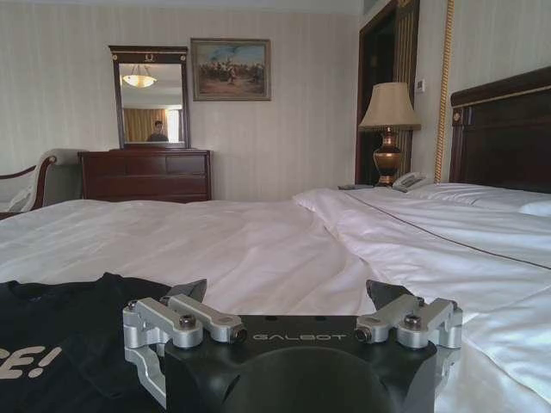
Q1. How distant is the spot at [81, 132] from the spot at [516, 199]?
A) 2.0 meters
B) 3.6 meters
A1. B

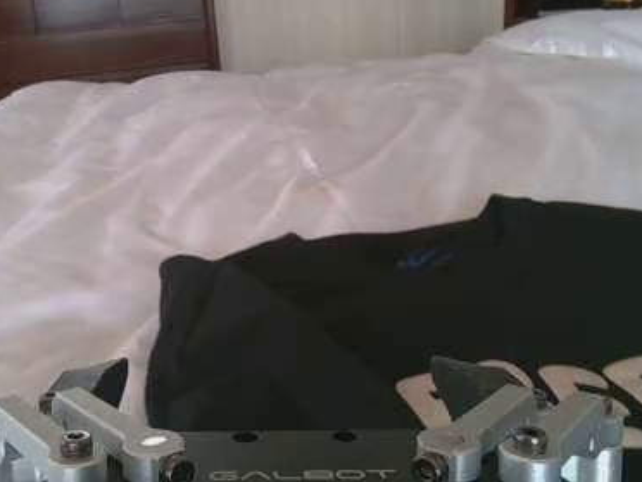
Q2. How distant is the spot at [283, 106] from the spot at [130, 187]?
A) 0.6 meters
B) 0.4 meters
A2. B

